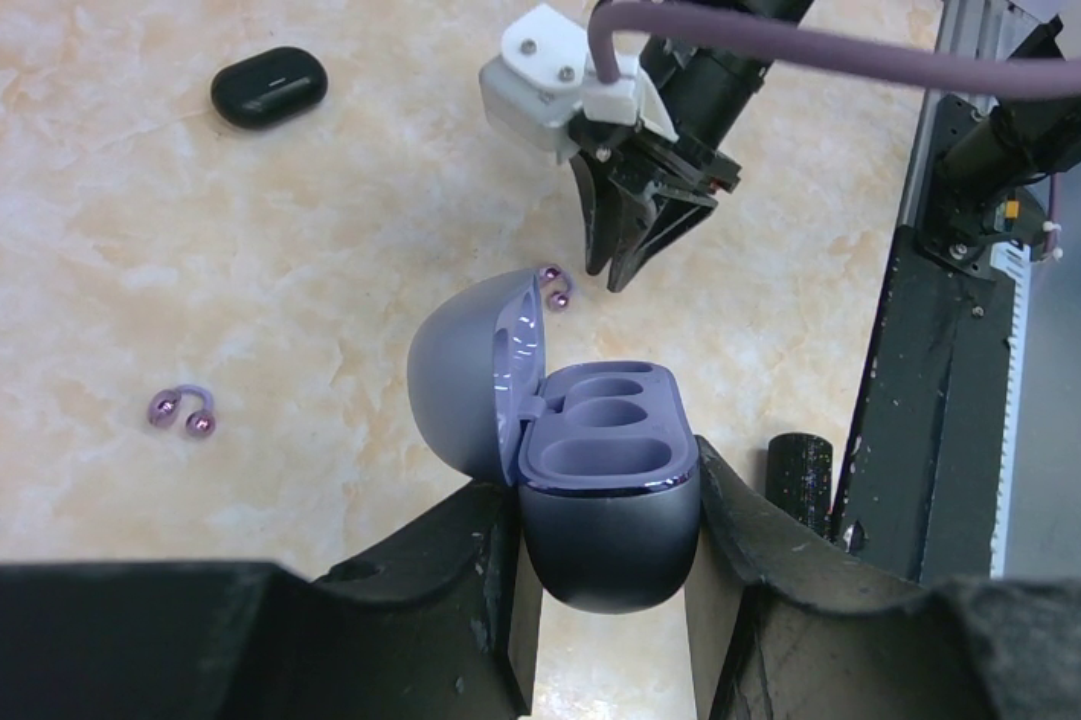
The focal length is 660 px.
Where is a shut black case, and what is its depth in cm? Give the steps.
Location: (270, 86)
Endpoints: (216, 109), (321, 68)
Apparent size = sqrt((321 - 216)^2 + (109 - 68)^2) = 113 px
Real size: about 6.4 cm
Depth = focal length * real size / apparent size = 660 * 6.4 / 113 = 37.4 cm
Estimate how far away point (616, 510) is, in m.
0.086
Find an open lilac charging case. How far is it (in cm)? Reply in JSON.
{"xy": [607, 459], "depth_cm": 9.8}
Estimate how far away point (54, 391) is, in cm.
31.1
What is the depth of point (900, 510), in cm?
43.9
